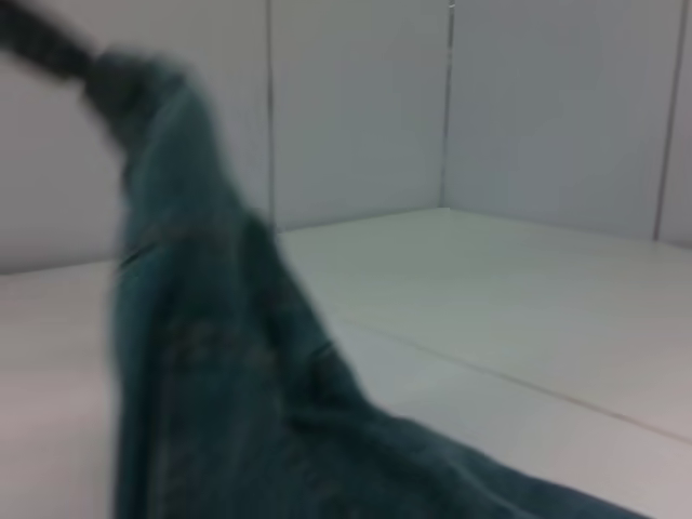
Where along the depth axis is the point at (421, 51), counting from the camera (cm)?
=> 107.3
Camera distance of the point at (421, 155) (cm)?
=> 112.9
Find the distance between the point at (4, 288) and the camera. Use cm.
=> 65.9
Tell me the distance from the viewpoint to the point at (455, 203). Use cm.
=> 118.0
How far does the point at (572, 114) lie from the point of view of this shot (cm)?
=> 100.3
